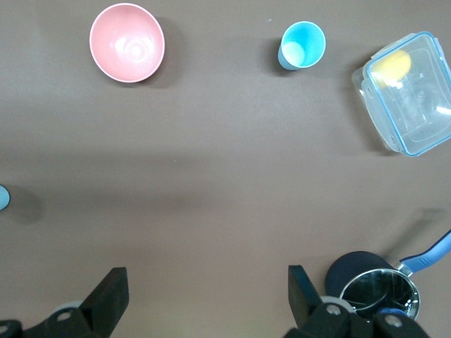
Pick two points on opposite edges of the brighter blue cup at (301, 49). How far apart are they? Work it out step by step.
Actual span ≈ 8.0 cm
Opposite edges: (295, 23), (306, 67)
Span in the image = √((306 - 295)² + (67 - 23)²) = 45 px
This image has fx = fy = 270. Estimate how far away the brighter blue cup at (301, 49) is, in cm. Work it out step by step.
Distance from the camera = focal length · actual span / span in the image = 270 · 8.0 / 45 = 48.0 cm
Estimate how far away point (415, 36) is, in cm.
48.1
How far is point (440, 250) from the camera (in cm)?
52.6
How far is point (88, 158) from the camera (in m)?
0.572
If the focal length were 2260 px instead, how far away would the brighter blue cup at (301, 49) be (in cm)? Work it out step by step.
Distance from the camera = focal length · actual span / span in the image = 2260 · 8.0 / 45 = 401.8 cm
